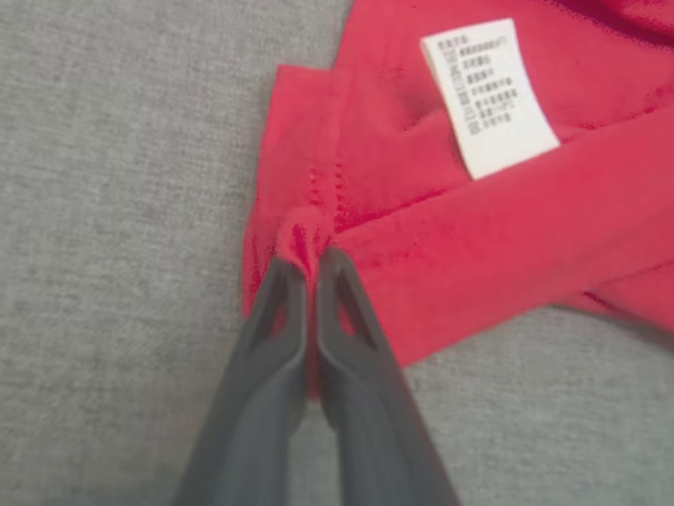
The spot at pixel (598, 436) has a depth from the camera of 136 millimeters.
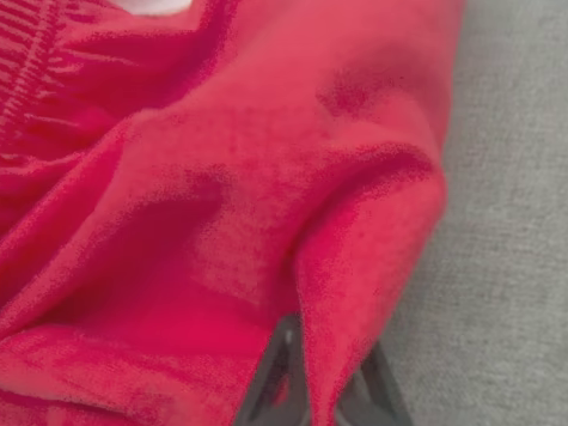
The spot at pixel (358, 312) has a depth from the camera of 89 millimeters.
